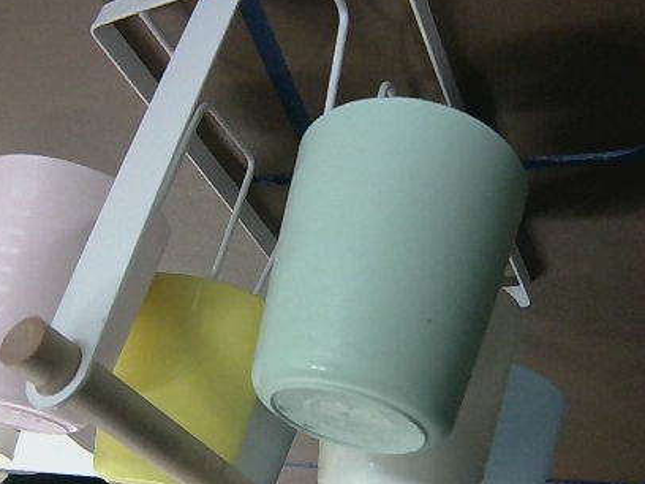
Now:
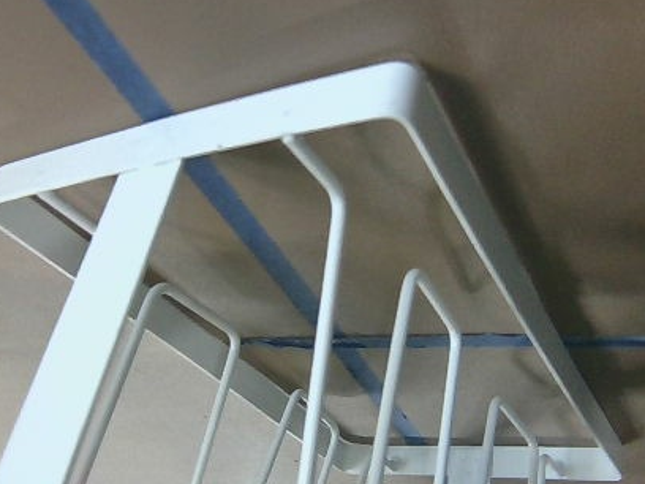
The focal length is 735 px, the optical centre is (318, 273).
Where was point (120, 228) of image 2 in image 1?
[209, 16]
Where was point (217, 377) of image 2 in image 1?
[231, 203]
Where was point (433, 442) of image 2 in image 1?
hidden
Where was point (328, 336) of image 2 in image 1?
[337, 88]
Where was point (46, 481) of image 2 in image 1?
[178, 125]
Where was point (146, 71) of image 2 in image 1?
out of view
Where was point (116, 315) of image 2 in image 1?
[213, 52]
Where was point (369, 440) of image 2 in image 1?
hidden
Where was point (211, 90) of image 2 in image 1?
out of view
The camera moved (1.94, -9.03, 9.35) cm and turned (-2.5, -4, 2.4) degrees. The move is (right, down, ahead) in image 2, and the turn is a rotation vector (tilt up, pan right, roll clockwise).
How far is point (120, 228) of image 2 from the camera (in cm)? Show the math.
Match in image 1: (209, 16)
Lens distortion: small
Corrected for the turn = (209, 16) rotated by (2.5, 4, -2.4) degrees = (248, -14)
Parallax in y = -14 − 228 = -242 px
Pixels from centre = -14 − 273 = -287 px
Depth = (focal length × move down − pixels from centre × move ahead) ÷ parallax = (735 × (-9.03) − (-287) × 9.35) ÷ (-242) = (-6637.05 − (-2683.45)) ÷ (-242) = -3953.6 ÷ (-242) = 16.3 cm
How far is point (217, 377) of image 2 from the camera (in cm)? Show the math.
Match in image 1: (231, 203)
Lens distortion: small
Corrected for the turn = (231, 203) rotated by (2.5, 4, -2.4) degrees = (279, 174)
Parallax in y = 174 − 377 = -203 px
Pixels from centre = 174 − 273 = -99 px
Depth = (focal length × move down − pixels from centre × move ahead) ÷ parallax = (735 × (-9.03) − (-99) × 9.35) ÷ (-203) = (-6637.05 − (-925.65)) ÷ (-203) = -5711.4 ÷ (-203) = 28.1 cm
